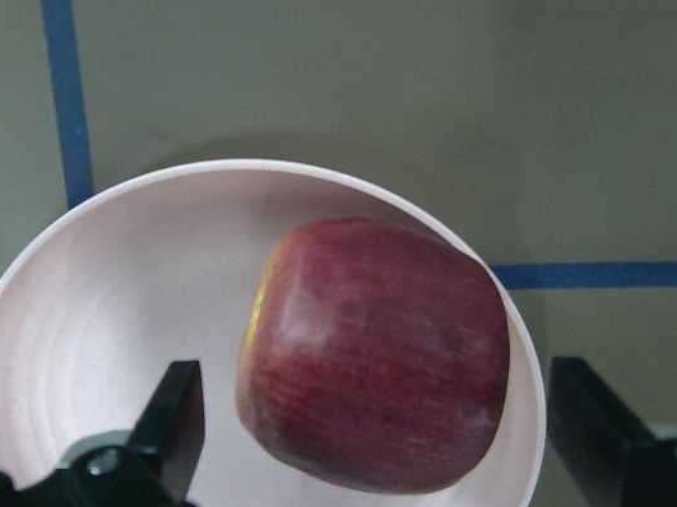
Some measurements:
- Do I correct left or right to get aligned with the bowl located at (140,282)?
- left
- Relative to my fingertips, how far to the side is the apple?
- 1 mm left
- How far in the gripper's pointing direction does the bowl lie beyond the fingertips?
- 50 mm
